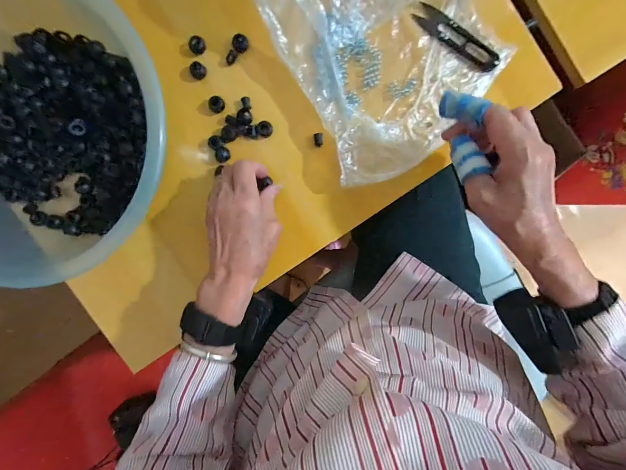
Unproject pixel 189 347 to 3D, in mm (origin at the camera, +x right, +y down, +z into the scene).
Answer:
(-114, 104, 280)

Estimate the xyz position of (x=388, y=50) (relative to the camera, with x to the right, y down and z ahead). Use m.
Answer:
(0.081, -0.198, 0.327)

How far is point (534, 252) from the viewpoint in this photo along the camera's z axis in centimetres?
24.3

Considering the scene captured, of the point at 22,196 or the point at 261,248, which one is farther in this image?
the point at 22,196

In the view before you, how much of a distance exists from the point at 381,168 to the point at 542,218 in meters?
0.149

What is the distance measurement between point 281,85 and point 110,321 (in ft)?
1.132

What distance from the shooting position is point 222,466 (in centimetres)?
28.0

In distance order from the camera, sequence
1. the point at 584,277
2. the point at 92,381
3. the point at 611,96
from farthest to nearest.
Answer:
the point at 92,381 > the point at 611,96 > the point at 584,277

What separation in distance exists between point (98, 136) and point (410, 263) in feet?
1.258

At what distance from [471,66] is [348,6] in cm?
14.4

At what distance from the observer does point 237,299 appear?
28.2cm

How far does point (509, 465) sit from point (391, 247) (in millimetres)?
312

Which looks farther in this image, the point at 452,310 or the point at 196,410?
the point at 452,310

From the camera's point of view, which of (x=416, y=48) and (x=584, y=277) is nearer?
(x=584, y=277)

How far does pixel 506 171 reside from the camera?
24.1 cm

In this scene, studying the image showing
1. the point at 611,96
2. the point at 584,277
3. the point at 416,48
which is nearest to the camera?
the point at 584,277

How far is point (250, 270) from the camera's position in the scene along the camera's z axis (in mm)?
286

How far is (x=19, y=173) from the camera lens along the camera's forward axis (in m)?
0.348

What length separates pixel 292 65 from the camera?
1.024 feet

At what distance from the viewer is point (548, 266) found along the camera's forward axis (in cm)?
24.2

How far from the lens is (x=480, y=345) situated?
0.312 metres

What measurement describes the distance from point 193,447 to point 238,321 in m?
0.107

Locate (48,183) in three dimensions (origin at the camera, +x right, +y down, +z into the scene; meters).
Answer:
(-0.304, -0.059, 0.350)
